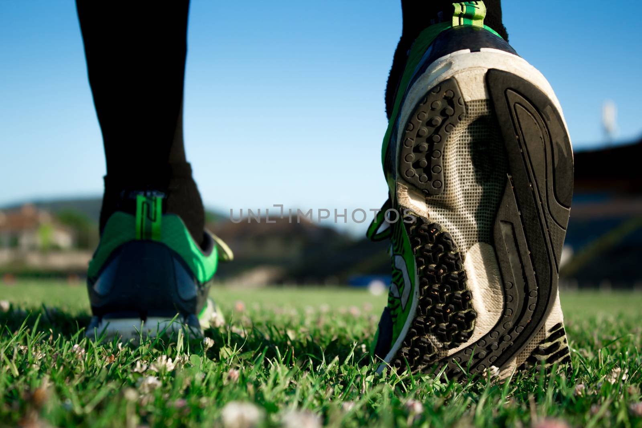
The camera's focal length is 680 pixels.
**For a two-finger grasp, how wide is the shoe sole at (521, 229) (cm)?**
about 11 centimetres

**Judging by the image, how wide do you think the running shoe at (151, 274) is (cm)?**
about 11 centimetres

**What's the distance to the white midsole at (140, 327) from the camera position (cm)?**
about 48 centimetres

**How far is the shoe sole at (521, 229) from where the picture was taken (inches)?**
about 17 inches

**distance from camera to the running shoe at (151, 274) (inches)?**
about 20 inches

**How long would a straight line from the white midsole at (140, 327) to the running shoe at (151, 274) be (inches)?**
about 2 inches

